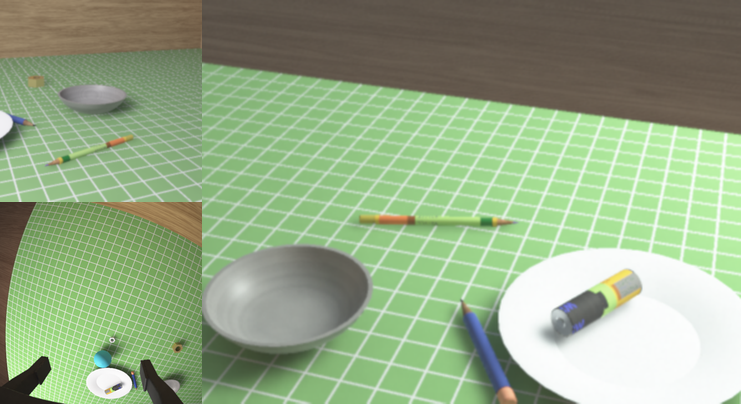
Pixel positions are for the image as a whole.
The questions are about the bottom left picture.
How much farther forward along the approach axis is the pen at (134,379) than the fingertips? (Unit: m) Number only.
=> 0.281
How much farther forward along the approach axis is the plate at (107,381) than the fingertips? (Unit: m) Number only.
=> 0.289
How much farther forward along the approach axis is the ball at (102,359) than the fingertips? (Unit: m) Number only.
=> 0.240
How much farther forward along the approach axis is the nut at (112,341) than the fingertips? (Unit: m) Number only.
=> 0.287
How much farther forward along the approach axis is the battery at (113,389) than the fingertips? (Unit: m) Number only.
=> 0.268
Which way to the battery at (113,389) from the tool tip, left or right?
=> right
